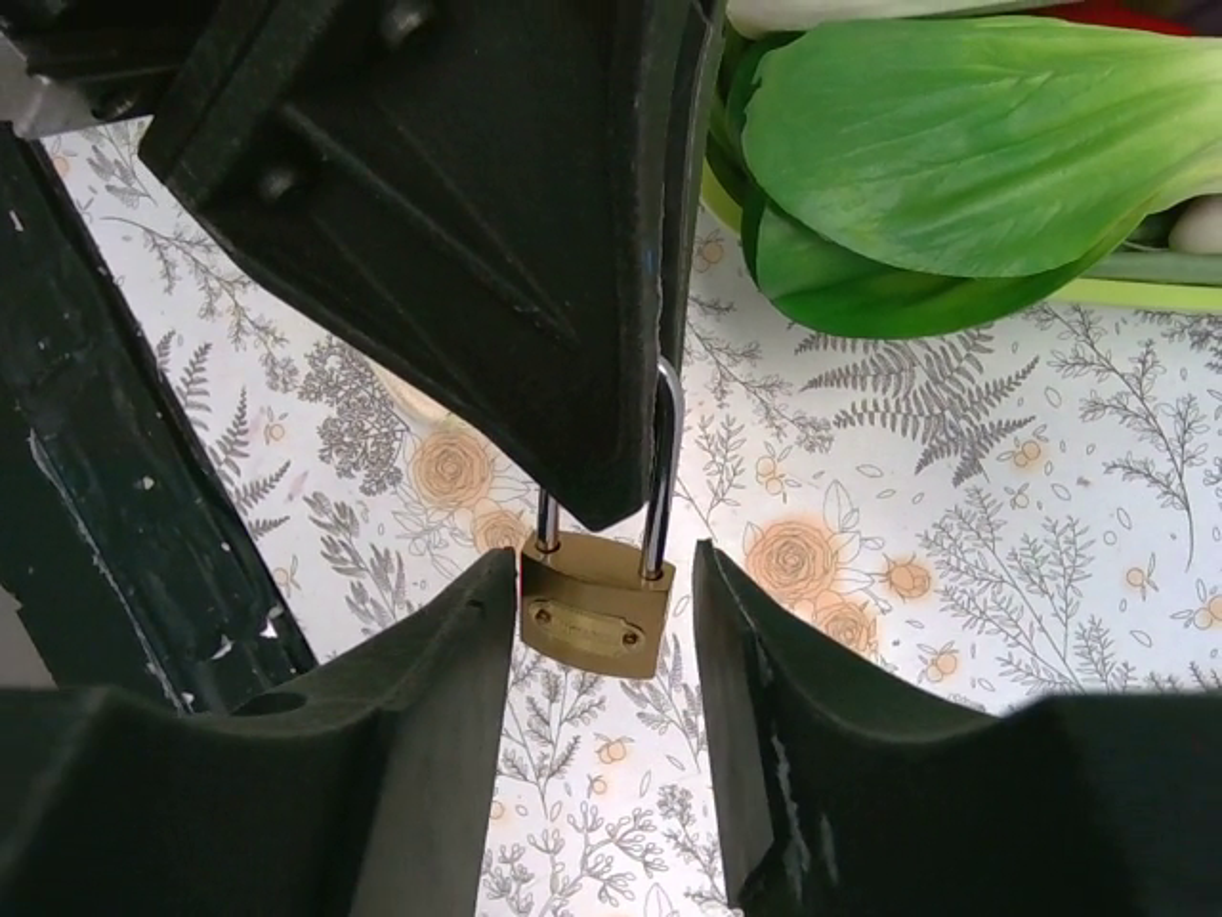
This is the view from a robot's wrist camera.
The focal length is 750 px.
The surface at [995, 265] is 0.13 metres above the table.
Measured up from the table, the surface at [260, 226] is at 0.27 metres.
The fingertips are 0.22 metres off the table.
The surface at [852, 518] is 0.00 metres above the table.
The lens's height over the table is 0.36 metres.
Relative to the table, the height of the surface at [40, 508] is 0.00 metres.
